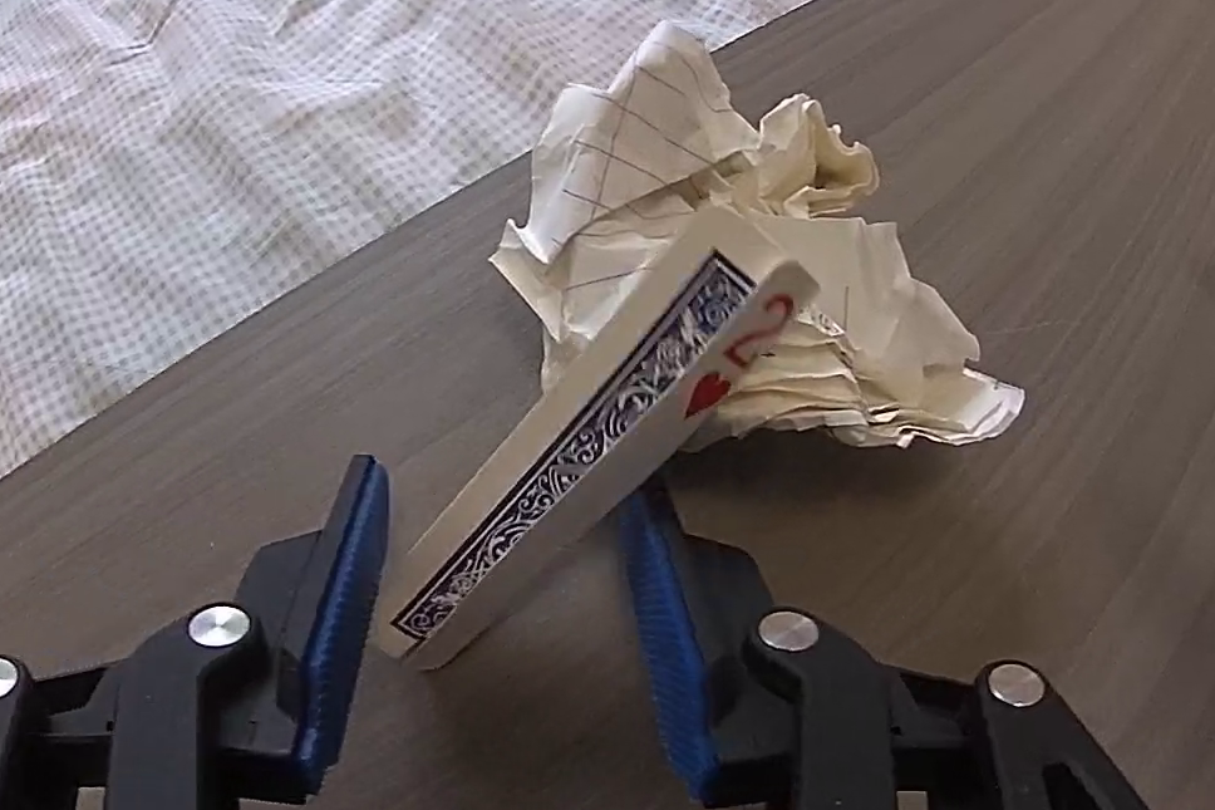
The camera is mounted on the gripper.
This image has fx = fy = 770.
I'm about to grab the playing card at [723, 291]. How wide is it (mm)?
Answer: 18 millimeters.
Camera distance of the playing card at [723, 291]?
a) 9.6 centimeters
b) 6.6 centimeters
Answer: a
